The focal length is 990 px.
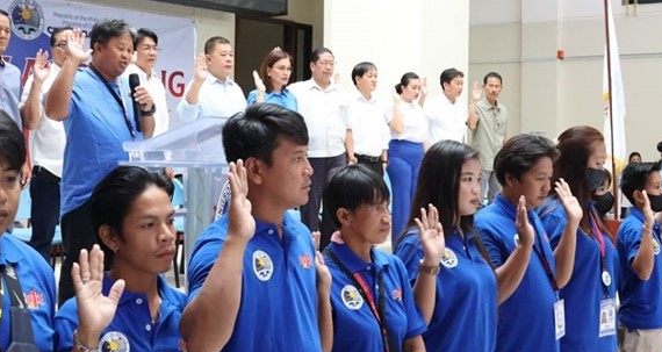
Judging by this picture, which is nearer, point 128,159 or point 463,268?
point 463,268

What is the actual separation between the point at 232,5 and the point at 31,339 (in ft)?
27.0

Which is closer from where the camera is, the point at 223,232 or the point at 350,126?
the point at 223,232

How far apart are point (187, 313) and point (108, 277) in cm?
19

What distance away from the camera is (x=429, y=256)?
2656mm

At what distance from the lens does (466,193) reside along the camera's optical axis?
9.65ft

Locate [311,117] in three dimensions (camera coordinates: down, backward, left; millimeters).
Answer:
(-413, -7062, 138)

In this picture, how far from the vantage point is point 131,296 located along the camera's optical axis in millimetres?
1957

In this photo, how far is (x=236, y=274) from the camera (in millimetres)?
1972

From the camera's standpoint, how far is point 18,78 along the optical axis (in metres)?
4.90

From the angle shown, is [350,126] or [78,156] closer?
[78,156]

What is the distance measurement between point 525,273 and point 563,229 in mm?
408

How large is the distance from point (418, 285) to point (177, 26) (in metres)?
7.27

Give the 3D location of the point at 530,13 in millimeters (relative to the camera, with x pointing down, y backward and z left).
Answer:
(-2690, -16632, -3299)

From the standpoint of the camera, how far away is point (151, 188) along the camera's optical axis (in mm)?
2071

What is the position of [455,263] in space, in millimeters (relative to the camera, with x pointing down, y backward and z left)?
(251, -2838, -358)

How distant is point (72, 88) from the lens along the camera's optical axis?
12.3 feet

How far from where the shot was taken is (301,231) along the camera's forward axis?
7.53 feet

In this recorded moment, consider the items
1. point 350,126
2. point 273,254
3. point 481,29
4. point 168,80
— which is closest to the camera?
point 273,254

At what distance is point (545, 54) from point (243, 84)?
21.0 ft

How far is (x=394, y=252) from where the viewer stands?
2.96 meters

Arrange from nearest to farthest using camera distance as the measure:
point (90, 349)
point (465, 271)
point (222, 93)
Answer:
point (90, 349)
point (465, 271)
point (222, 93)

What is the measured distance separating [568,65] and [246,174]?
1502 centimetres
